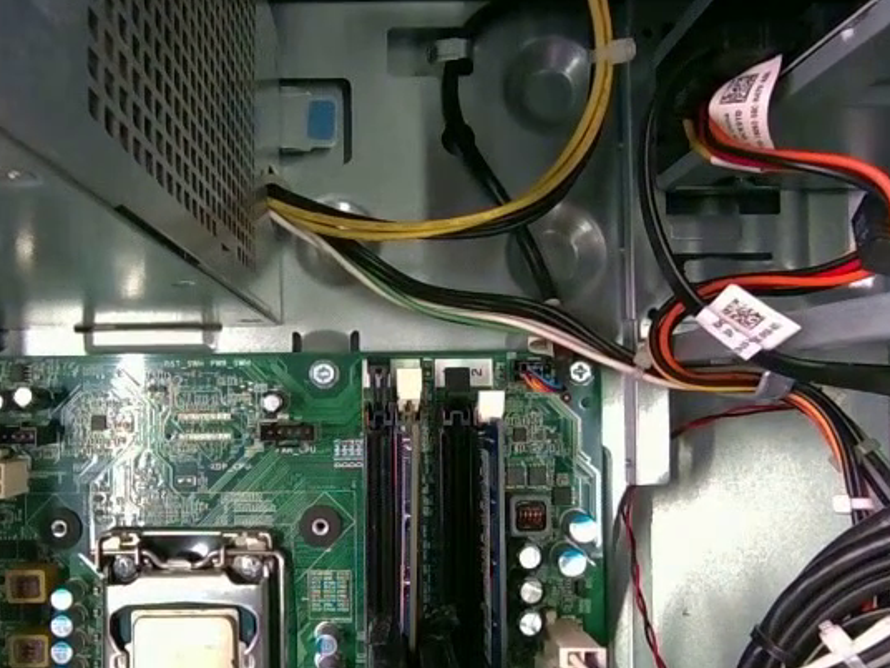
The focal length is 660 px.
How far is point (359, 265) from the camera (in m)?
0.179
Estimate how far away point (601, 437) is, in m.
0.187
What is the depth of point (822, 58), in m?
0.119
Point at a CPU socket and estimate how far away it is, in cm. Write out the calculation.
Location: (195, 599)
Opposite edges: (104, 640), (285, 630)
Size in the image = √((285 - 104)² + (640 - 630)²) = 181 px
Physical size ≈ 5.0 cm
Depth = focal length × physical size / size in the image = 660 × 5.0 / 181 = 18.2 cm
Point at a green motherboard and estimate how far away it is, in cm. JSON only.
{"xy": [7, 486], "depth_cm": 17.8}
